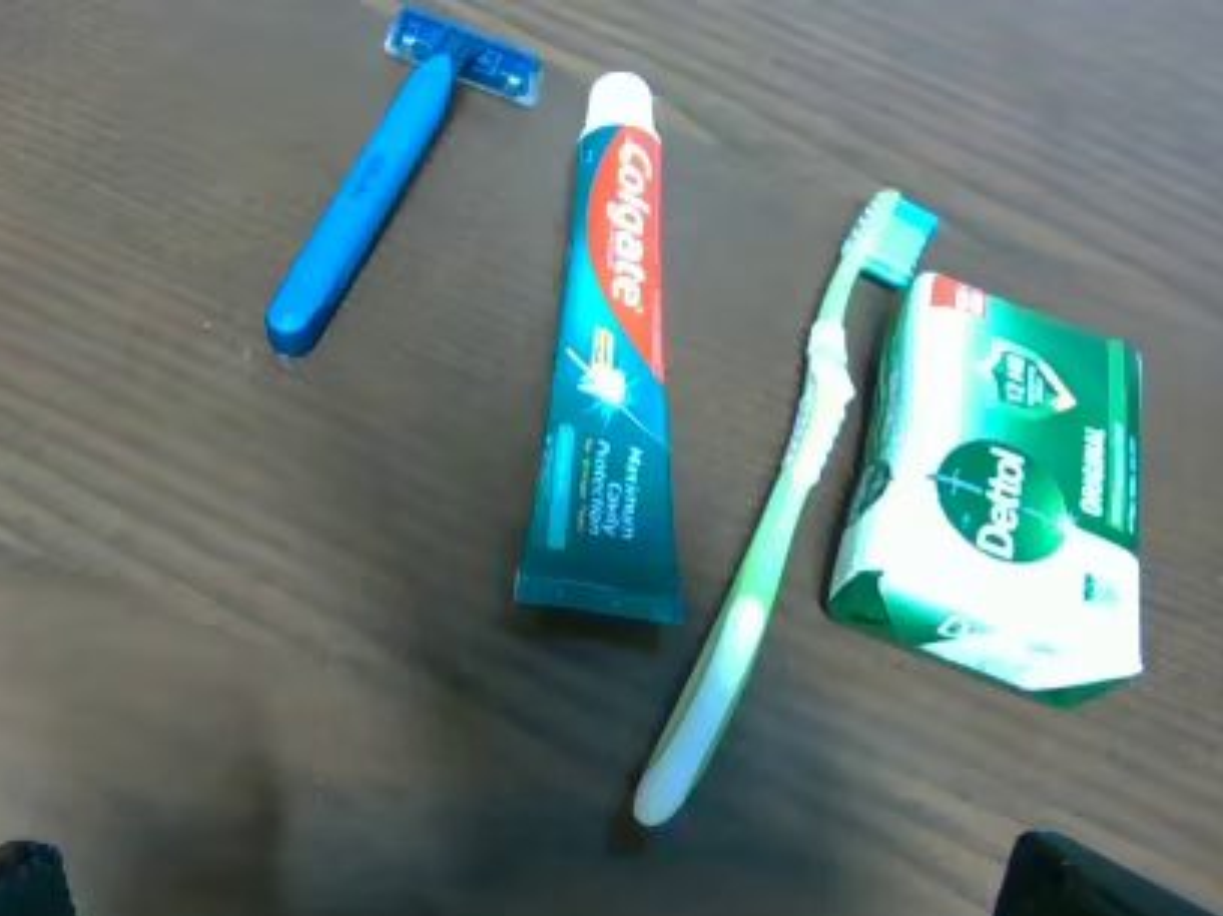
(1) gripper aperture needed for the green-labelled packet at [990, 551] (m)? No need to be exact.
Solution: approximately 0.05 m
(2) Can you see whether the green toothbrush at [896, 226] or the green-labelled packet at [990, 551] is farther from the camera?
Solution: the green toothbrush
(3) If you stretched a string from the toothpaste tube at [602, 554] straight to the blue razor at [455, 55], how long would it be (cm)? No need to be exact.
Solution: approximately 15 cm
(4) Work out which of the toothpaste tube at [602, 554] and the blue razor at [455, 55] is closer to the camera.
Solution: the toothpaste tube
